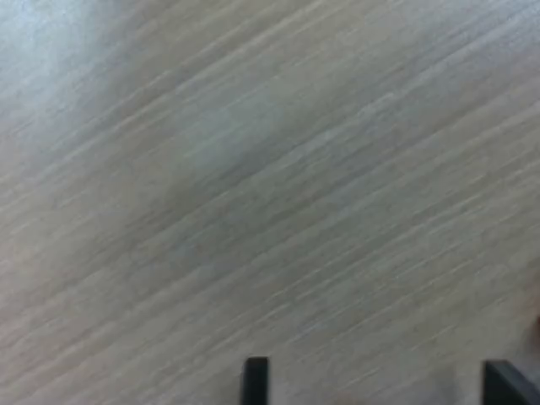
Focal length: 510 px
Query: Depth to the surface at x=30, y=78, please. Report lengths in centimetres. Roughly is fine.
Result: 17
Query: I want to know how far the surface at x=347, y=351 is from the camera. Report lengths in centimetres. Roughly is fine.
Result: 17
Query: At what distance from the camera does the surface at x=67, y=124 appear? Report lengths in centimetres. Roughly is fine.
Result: 17
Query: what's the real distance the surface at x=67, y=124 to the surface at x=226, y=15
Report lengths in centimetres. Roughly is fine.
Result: 6
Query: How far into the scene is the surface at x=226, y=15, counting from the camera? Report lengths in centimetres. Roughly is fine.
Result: 16
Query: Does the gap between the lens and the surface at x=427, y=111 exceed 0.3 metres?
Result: No
